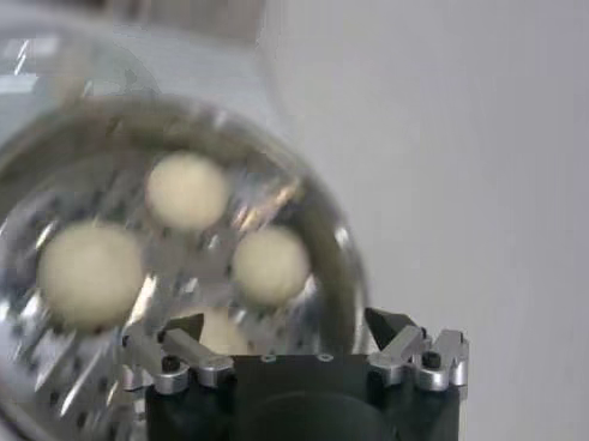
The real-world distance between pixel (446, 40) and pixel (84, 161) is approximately 452 millimetres.
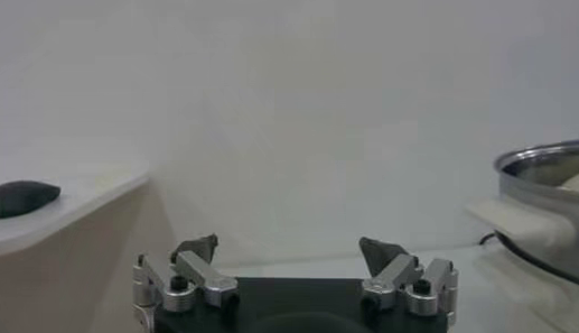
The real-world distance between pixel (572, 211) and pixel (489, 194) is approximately 410 millimetres.
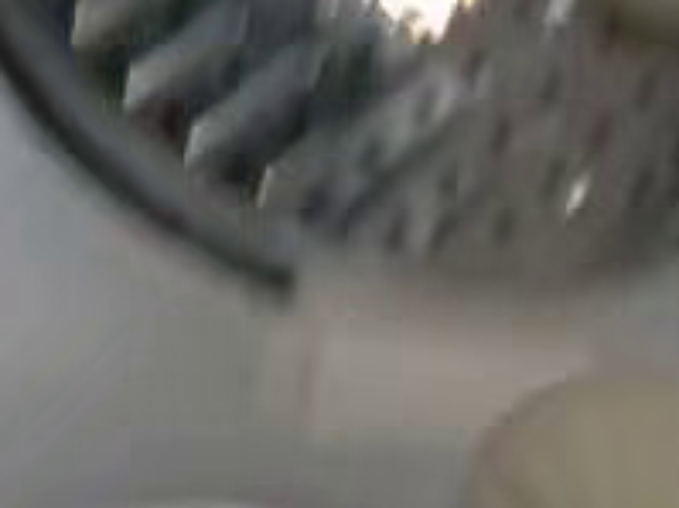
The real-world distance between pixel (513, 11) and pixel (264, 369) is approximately 198 millimetres.
